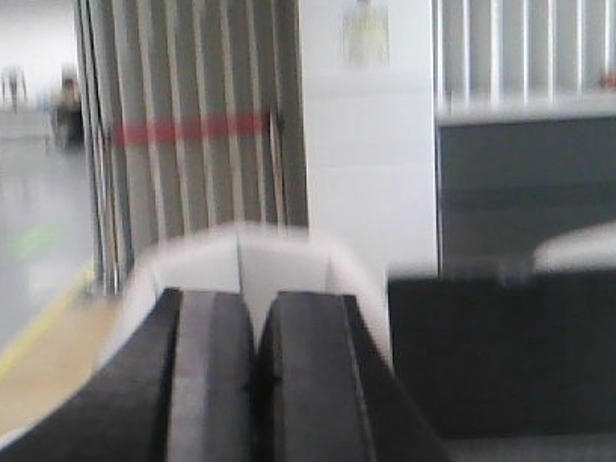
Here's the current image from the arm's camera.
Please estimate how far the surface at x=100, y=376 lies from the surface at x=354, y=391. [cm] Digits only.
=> 3.1
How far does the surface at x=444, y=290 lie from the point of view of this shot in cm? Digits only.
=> 84.3
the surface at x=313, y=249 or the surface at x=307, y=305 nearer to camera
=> surface at x=307, y=305
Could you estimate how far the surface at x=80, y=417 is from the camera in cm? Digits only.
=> 8.3
